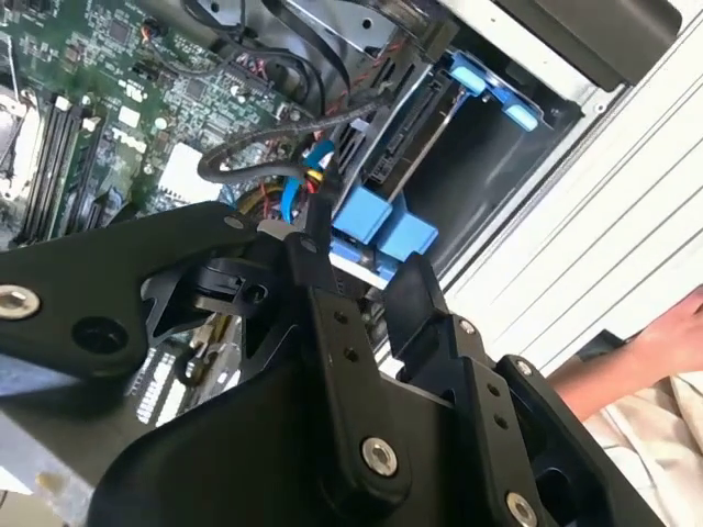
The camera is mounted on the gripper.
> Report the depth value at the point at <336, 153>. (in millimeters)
270 millimeters.
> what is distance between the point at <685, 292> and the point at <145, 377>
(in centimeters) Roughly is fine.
69 centimeters.
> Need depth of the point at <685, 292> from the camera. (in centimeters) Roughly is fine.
59 centimeters.
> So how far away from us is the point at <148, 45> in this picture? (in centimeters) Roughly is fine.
30 centimeters.
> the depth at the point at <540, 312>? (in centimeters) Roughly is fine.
46 centimeters.
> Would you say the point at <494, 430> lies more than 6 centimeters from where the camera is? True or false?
True.
